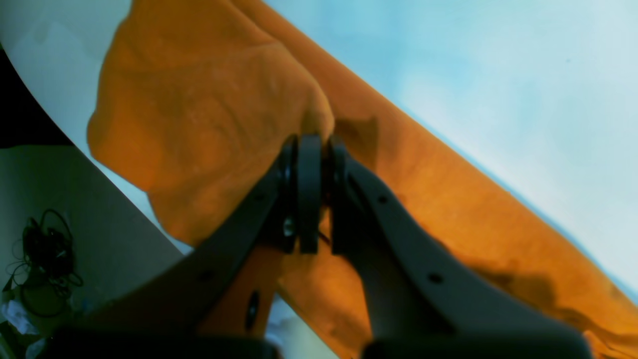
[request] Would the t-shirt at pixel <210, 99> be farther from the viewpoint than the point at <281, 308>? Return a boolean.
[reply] False
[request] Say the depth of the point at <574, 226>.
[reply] Approx. 0.13 metres
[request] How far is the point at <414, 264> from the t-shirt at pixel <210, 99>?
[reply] Approx. 0.14 metres
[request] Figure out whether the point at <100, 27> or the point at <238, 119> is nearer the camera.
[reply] The point at <238, 119>
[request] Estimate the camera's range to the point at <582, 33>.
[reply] Approx. 0.11 metres
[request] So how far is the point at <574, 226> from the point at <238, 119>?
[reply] Approx. 0.18 metres
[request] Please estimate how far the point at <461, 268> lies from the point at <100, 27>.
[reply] Approx. 0.27 metres
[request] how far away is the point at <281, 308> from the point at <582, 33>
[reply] Approx. 0.22 metres
